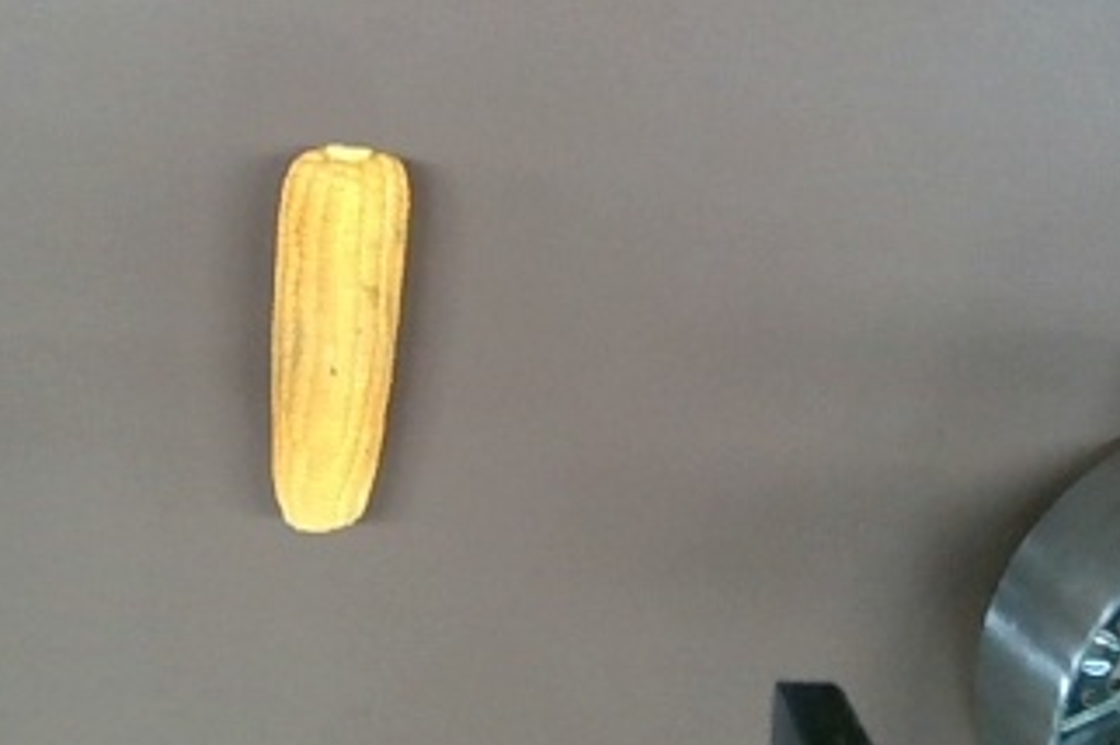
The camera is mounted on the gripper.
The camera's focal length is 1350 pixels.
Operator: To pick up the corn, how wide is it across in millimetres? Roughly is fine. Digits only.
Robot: 48
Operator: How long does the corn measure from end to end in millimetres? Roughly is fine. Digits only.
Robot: 156
